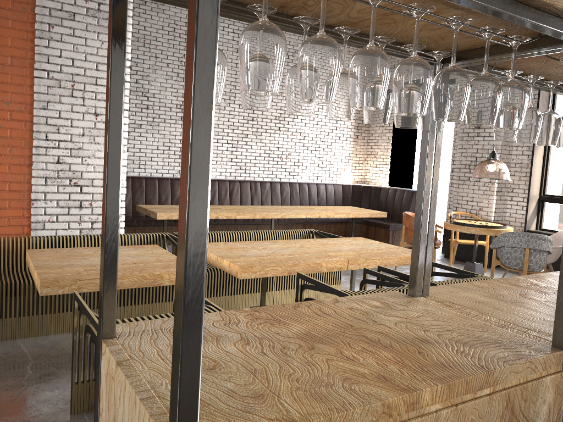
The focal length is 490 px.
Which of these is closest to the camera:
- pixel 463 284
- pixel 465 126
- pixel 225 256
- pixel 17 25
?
pixel 463 284

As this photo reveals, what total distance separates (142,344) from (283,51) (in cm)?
82

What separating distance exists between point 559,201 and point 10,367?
25.1 feet

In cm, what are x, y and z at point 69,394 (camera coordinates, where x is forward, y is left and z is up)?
(306, 133, -121)

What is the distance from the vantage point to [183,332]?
0.78 m

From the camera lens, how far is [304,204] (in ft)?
31.8

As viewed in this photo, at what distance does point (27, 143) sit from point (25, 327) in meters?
1.62

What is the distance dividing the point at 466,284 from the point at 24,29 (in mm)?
4176

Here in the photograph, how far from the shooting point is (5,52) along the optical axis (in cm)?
422

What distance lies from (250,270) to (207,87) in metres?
2.88

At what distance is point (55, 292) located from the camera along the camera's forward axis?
288 centimetres

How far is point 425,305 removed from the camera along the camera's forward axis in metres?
1.81

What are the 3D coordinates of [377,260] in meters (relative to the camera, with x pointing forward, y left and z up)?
(4.22, -0.84, -0.51)

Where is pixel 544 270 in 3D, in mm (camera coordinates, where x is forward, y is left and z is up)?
(5908, -3189, -837)

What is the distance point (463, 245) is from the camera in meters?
8.43

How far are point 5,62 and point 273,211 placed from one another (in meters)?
4.22

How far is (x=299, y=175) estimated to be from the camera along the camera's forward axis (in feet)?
33.6

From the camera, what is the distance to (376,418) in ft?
3.41

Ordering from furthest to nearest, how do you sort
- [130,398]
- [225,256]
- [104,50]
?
[104,50]
[225,256]
[130,398]

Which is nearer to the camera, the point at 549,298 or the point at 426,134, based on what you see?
the point at 426,134

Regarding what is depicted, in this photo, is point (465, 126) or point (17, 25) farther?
point (465, 126)

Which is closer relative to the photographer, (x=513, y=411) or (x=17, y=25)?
(x=513, y=411)

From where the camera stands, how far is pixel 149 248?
4027mm
